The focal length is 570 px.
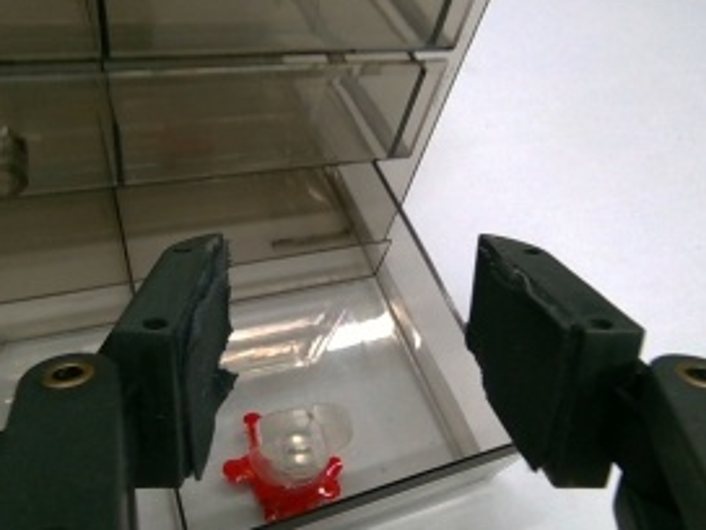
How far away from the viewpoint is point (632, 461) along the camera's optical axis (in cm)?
7.4

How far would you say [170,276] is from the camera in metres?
0.087

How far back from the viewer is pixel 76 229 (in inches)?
6.51

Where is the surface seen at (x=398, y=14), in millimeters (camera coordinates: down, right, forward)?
(-55, 10, 126)

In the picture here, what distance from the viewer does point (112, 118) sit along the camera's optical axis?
0.380 ft

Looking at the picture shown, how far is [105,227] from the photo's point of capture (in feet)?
0.553

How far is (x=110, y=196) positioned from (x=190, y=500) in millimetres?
99

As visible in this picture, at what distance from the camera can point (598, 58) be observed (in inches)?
12.29

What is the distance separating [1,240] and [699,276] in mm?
239

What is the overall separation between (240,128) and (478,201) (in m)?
0.111

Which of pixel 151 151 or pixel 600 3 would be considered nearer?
pixel 151 151

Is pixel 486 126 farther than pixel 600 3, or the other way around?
pixel 600 3

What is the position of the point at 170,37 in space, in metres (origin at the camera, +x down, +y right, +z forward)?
(-0.044, -0.036, 0.109)

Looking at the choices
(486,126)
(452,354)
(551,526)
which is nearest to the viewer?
(551,526)

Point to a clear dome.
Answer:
(292, 466)

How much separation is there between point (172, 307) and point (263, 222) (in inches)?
4.26

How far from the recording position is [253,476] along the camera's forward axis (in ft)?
0.435

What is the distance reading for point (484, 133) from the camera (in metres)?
0.244
